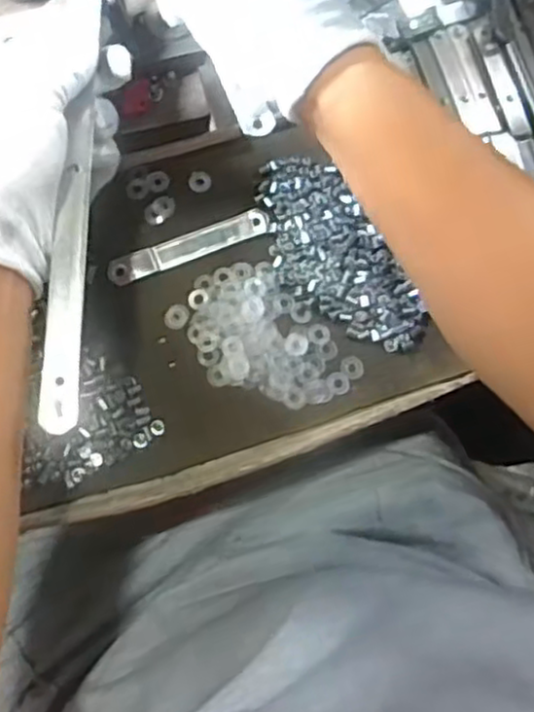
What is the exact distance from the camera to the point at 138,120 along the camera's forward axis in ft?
1.313

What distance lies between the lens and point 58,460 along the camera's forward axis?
0.383 metres

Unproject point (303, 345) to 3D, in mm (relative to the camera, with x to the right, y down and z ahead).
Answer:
(19, -9, 417)

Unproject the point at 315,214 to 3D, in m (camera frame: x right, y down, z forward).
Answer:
(0.027, -0.087, 0.425)

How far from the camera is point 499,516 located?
60.8 cm

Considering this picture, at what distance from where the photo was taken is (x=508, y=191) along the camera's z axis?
299 mm

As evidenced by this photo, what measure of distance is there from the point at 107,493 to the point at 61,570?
218 mm

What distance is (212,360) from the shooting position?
1.339 feet

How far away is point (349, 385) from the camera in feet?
1.367

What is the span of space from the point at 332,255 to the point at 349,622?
7.56 inches

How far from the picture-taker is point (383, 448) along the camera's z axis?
567mm

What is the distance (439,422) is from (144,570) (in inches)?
10.13

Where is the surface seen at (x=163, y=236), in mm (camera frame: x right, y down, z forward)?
(-63, -73, 416)

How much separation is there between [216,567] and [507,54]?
1.357 ft

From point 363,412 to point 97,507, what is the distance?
15.3cm

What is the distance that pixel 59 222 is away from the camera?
310 millimetres

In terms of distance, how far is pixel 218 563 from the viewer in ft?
1.576

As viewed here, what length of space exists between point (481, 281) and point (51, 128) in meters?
0.195
